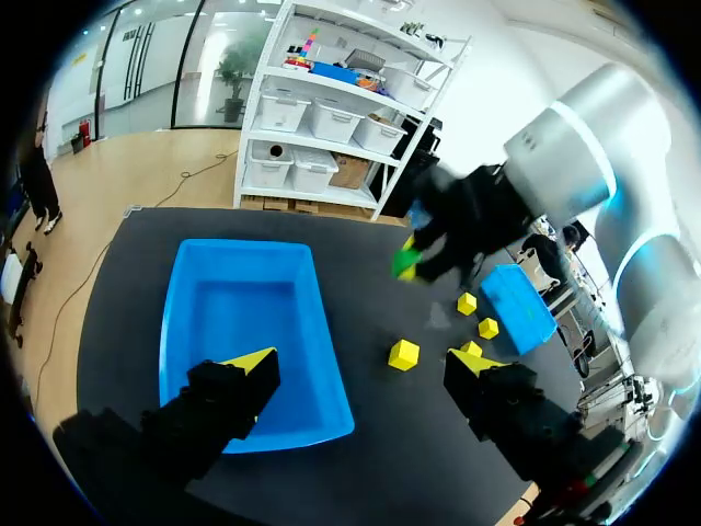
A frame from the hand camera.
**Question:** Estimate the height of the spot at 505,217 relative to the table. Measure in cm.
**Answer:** about 23.3 cm

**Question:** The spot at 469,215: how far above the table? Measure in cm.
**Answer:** about 21.5 cm

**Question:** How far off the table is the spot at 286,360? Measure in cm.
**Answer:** about 0.0 cm

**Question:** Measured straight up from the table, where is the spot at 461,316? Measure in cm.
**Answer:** about 0.0 cm

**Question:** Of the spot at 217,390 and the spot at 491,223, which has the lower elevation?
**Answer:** the spot at 217,390

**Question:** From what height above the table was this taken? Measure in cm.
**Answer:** about 27.3 cm

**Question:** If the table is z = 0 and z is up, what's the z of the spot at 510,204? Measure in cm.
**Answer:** about 24.7 cm

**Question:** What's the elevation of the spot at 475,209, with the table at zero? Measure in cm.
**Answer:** about 22.2 cm

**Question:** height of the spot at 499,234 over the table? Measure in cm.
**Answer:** about 21.6 cm

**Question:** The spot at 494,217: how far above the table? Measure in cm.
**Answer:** about 22.6 cm

